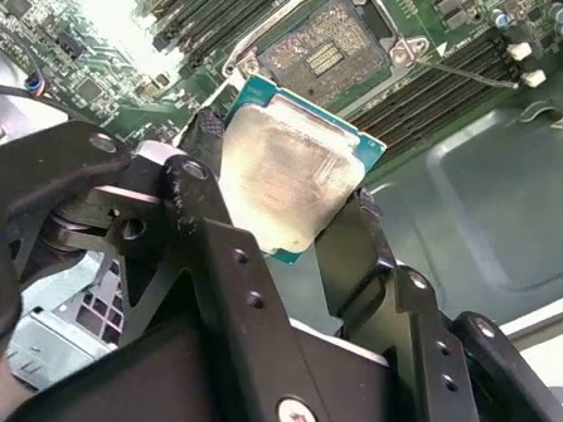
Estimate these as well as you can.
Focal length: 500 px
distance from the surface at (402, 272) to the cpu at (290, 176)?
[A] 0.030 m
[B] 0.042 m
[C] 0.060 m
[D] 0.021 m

B

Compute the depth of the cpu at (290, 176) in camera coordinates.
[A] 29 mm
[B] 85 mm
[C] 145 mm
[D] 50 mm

C

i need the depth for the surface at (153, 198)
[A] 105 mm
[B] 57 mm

A

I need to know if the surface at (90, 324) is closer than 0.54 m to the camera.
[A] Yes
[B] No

A

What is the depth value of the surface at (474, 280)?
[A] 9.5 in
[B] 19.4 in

A

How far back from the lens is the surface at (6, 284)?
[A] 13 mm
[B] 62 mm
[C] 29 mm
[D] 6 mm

B

